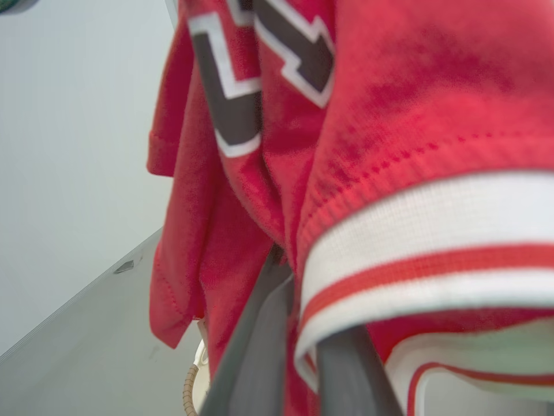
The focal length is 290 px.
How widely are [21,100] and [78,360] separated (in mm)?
536

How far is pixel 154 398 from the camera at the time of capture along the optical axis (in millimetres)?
530

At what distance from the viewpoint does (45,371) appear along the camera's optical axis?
0.604 metres

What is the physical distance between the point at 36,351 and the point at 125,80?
2.156ft

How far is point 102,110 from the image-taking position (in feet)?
2.094

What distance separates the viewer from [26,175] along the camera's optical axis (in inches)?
21.72

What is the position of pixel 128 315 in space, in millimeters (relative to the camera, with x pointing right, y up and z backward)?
(-358, -259, -694)

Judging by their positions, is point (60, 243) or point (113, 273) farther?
point (113, 273)

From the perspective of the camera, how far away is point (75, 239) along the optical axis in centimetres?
65.1

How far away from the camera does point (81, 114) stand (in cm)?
60.7

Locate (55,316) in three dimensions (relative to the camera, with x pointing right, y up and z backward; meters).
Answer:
(-0.563, -0.275, -0.726)

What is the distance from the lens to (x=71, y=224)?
2.089 ft

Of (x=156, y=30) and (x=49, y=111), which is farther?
(x=156, y=30)

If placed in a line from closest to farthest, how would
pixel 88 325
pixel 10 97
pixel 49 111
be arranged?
pixel 10 97 → pixel 49 111 → pixel 88 325

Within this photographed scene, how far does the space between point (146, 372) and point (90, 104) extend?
570 mm

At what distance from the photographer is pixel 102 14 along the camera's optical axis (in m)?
0.594

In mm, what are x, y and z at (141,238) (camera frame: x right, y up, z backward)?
(-368, -85, -788)

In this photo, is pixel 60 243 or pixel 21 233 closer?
pixel 21 233

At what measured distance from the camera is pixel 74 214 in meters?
0.637

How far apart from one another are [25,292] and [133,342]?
0.241m

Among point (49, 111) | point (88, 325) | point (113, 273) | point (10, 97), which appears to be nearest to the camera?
point (10, 97)

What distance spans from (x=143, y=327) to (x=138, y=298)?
0.329 ft

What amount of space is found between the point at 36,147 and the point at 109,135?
144 mm
